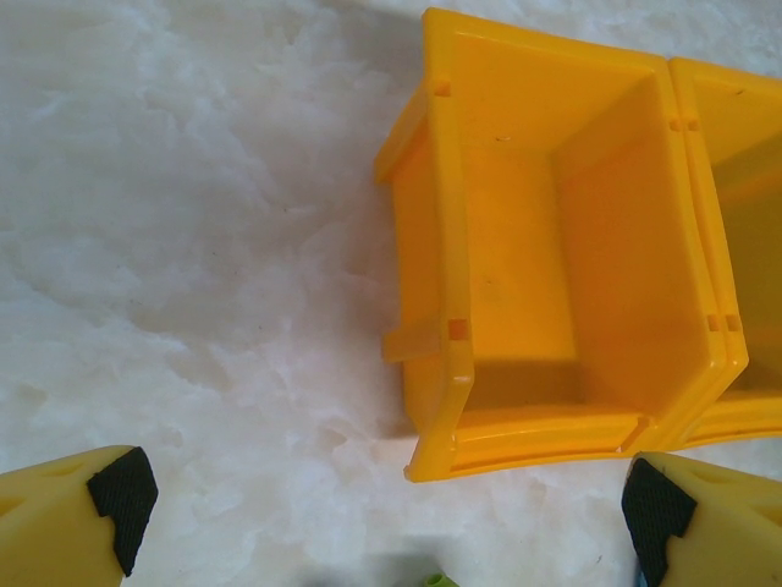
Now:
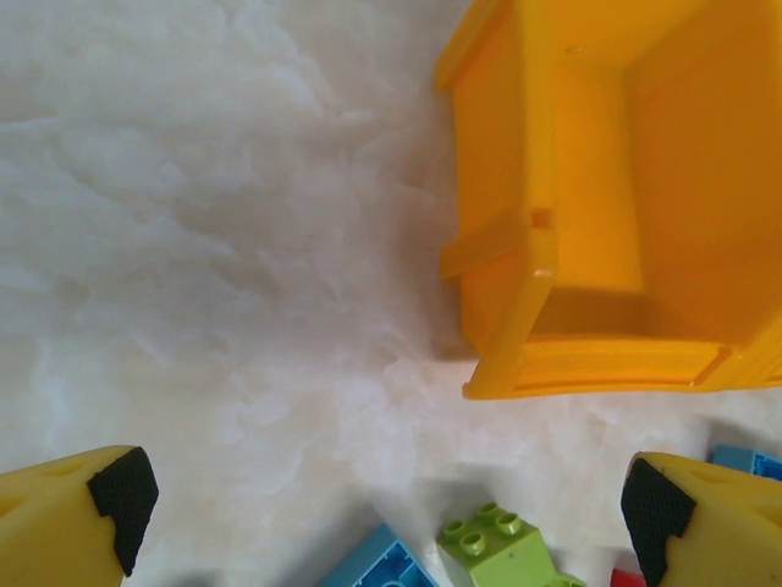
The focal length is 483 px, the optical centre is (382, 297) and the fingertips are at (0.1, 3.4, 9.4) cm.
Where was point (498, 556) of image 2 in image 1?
out of view
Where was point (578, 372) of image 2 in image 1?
[510, 449]
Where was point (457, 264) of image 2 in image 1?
[397, 352]
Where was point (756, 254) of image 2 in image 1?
[665, 334]
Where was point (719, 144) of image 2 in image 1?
[631, 230]
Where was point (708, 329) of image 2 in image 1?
[630, 399]
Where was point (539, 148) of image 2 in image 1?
[455, 264]
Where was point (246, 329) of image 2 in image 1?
[199, 422]
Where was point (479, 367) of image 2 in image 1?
[416, 453]
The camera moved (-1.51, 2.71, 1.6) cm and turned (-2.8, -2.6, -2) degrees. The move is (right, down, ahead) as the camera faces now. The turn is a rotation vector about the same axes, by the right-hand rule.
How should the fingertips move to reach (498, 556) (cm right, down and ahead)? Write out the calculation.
Match in image 1: out of view, so can't triangulate
Depth by eye ≈ 17.1 cm
Right of the camera = (x − centre x) × depth / focal length = (498 − 382) × 17.1 / 483 = 4.1 cm
Down from the camera = (y − centre y) × depth / focal length = (556 − 297) × 17.1 / 483 = 9.2 cm
From the fingertips = (right, down, depth) − fingertips = (4.1, 9.2, 17.1) − (0.1, 3.4, 9.4) = (4.0, 5.8, 7.7) cm
Is that point where the fingertips would close? no
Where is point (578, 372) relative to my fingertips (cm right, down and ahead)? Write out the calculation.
Match in image 1: (510, 449)
Lens distortion: small
Corrected for the turn = (510, 449) rotated by (2.8, 2.6, 2) degrees = (527, 430)
Shift in y = 430 − 372 = 58 px
Pixels from centre = 430 − 297 = 133 px
Depth = (focal length × move down − pixels from centre × move ahead) / shift = (483 × 2.71 − 133 × 1.6) / 58 = (1308.93 − 212.8) / 58 = 1096.13 / 58 = 18.9 cm
Right of the camera = (x − centre x) × depth / focal length = (578 − 382) × 18.9 / 483 = 7.7 cm
Down from the camera = (y − centre y) × depth / focal length = (372 − 297) × 18.9 / 483 = 2.9 cm
From the fingertips = (right, down, depth) − fingertips = (7.7, 2.9, 18.9) − (0.1, 3.4, 9.4) = (7.6, -0.5, 9.5) cm
Is that point where the fingertips would close? no
